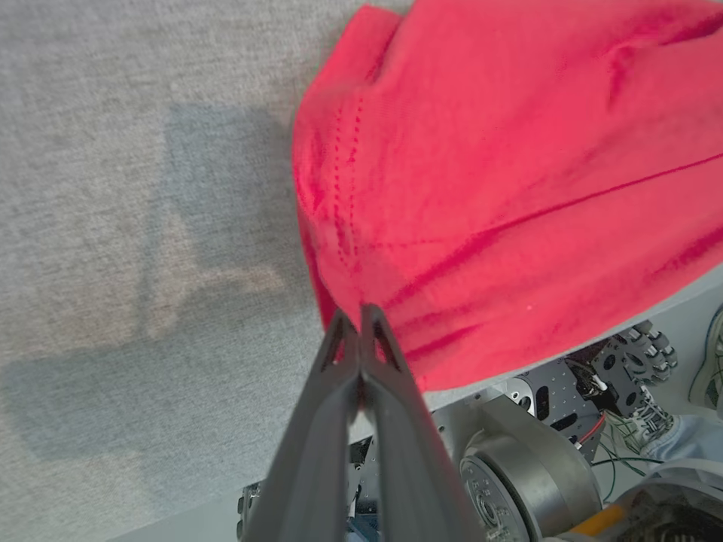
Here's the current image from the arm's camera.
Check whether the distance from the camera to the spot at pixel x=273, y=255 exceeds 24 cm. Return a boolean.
false
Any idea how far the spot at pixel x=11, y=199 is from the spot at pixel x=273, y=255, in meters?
0.075 m
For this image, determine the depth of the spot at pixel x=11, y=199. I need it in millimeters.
103 mm
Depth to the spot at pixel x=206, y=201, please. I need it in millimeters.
121 mm
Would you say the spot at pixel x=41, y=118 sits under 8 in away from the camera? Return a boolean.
true
